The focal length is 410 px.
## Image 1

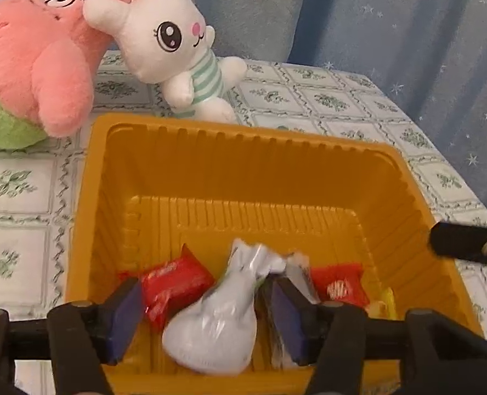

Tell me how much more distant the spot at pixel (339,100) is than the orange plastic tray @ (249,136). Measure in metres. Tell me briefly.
The spot at pixel (339,100) is farther by 0.250 m.
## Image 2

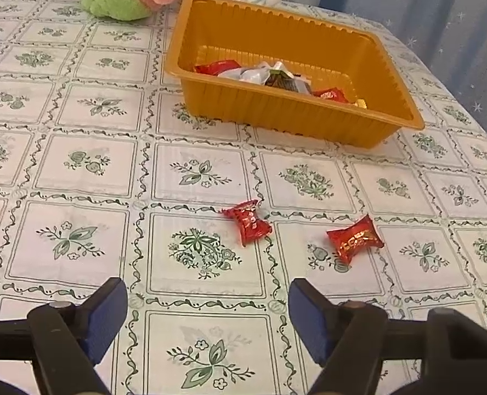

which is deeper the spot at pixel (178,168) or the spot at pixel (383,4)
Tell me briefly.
The spot at pixel (383,4) is the more distant one.
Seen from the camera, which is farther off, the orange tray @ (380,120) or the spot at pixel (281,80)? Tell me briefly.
The spot at pixel (281,80) is further away.
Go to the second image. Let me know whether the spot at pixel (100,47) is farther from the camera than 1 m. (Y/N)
N.
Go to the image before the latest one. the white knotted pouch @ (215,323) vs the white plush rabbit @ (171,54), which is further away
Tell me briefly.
The white plush rabbit is further away.
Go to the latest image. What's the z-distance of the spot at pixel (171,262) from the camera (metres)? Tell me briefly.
The camera is 0.286 m from the spot at pixel (171,262).
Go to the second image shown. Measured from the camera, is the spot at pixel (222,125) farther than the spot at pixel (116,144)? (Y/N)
Y.
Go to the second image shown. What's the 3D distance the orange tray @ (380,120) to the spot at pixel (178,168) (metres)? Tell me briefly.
Somewhere around 0.199 m.
